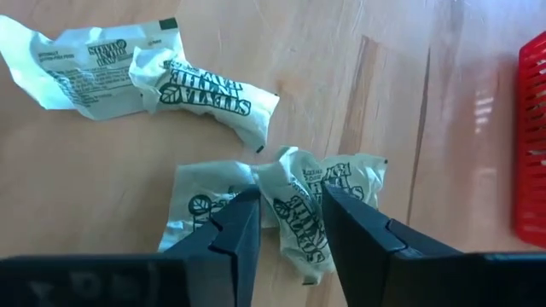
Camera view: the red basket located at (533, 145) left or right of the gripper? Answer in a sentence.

The red basket is positioned to the gripper's right.

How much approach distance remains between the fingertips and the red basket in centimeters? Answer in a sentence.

Depth-wise, along the approach, the red basket lies in front of the fingers by 5.0 cm.

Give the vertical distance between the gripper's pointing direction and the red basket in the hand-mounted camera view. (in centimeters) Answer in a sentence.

In the wrist camera image, the vertical offset of the red basket from the gripper's pointing line is 0.5 cm up.

